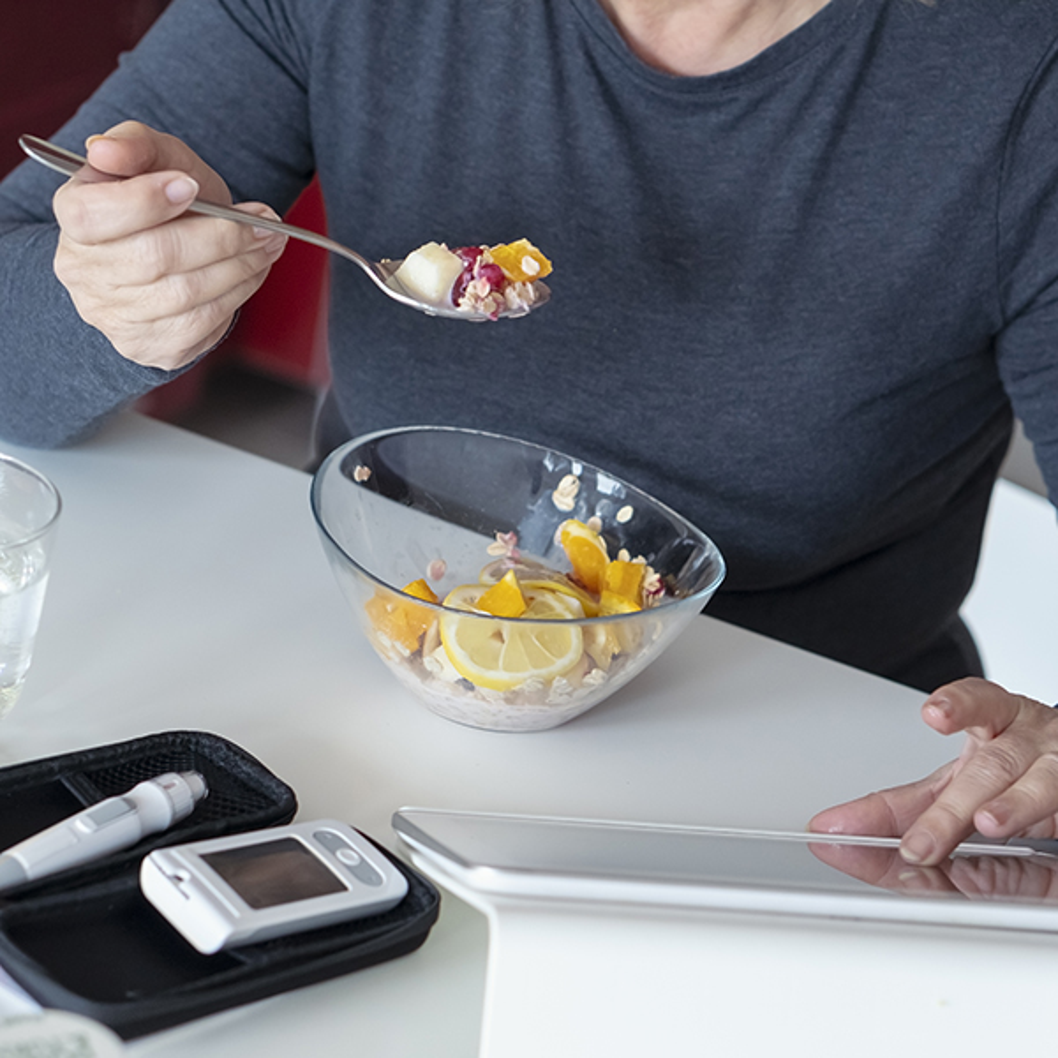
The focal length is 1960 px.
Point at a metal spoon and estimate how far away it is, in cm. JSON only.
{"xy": [293, 231], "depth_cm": 73.3}
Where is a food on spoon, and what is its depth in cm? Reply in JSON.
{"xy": [475, 277], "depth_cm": 79.1}
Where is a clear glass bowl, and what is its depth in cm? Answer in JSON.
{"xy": [457, 543], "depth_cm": 80.5}
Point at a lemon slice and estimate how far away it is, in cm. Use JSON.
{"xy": [512, 640], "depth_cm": 68.3}
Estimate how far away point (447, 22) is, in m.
0.884
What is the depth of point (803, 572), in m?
0.934
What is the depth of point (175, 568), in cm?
77.6
